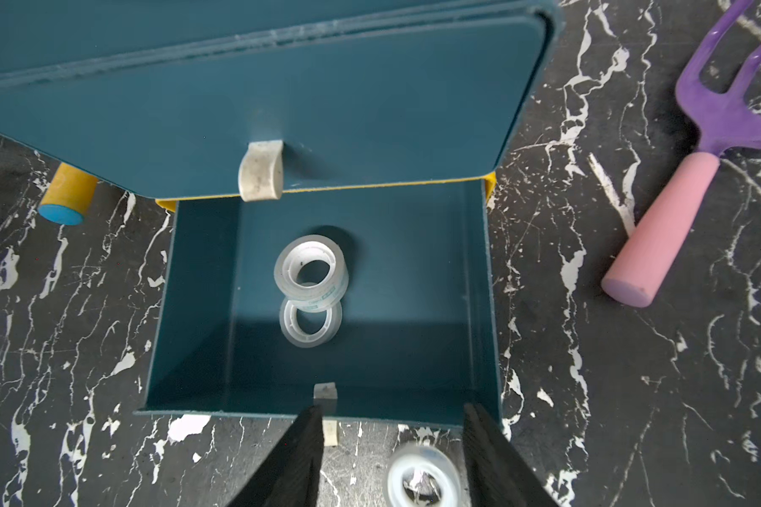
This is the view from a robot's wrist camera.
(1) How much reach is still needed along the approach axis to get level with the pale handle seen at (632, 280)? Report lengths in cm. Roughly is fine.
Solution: 8 cm
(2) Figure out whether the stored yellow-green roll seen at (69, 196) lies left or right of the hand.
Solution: left
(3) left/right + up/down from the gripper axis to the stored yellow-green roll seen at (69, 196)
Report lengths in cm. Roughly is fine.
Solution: left 27 cm, then up 3 cm
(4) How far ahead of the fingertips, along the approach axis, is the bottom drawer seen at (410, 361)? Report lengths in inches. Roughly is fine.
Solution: 3 in
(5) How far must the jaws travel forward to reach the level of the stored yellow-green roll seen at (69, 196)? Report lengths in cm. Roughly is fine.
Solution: 16 cm
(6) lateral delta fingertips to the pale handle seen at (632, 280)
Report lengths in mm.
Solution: right 137 mm
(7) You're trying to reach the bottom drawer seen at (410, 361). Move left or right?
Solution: right
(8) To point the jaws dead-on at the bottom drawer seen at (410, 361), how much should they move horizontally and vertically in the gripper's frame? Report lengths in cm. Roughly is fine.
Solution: right 1 cm, then down 6 cm
